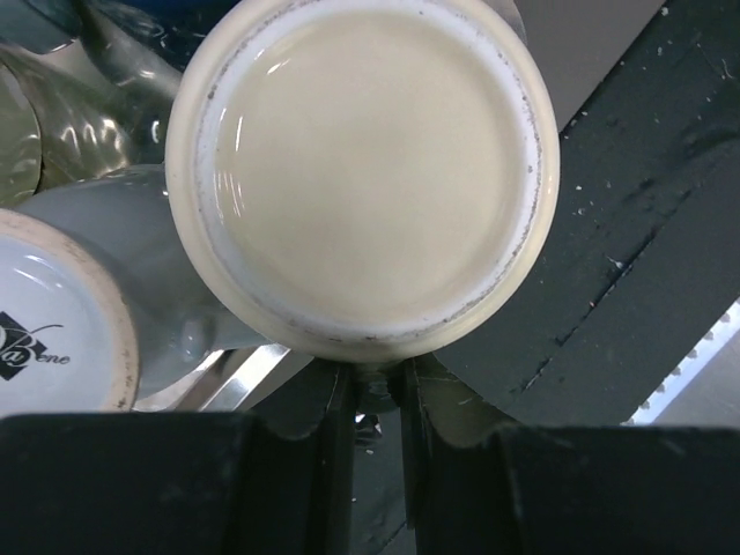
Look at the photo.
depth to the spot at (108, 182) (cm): 14.4
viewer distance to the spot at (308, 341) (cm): 9.9
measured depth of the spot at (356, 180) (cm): 9.4
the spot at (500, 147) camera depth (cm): 9.4
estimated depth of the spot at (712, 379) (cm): 22.1
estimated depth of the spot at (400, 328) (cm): 9.9
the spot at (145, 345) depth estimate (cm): 11.5
